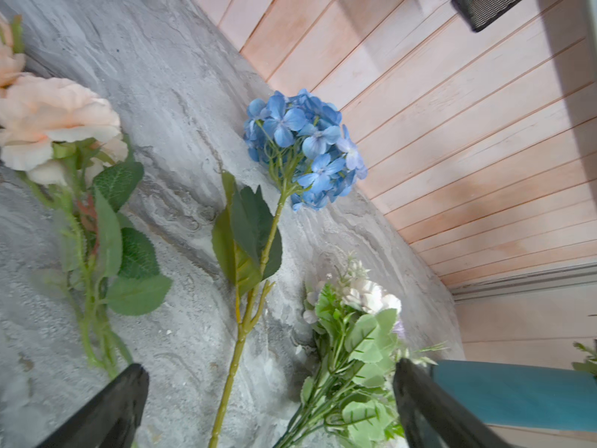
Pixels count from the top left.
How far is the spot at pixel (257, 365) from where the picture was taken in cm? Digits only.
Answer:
25.3
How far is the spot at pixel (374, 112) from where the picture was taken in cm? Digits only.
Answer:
51.5
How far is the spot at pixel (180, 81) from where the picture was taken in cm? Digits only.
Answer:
30.4
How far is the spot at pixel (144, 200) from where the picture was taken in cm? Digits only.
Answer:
22.2
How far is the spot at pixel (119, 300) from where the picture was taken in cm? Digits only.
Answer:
14.6
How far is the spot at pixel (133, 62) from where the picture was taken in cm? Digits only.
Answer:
26.3
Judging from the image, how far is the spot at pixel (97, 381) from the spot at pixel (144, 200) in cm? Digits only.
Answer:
14.0
